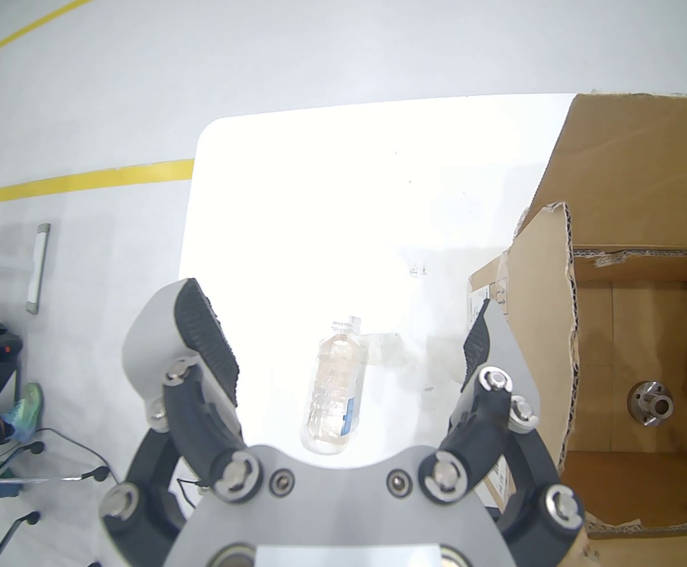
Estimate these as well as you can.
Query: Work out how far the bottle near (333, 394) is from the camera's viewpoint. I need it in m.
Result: Roughly 0.404 m from the viewpoint.
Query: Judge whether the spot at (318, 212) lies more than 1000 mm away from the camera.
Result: Nope.
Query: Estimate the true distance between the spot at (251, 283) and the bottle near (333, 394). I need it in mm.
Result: My estimate is 220 mm.
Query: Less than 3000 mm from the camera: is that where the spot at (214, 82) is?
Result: Yep.
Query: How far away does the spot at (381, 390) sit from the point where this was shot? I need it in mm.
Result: 392 mm, roughly.
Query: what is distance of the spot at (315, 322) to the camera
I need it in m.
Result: Looks like 0.424 m.
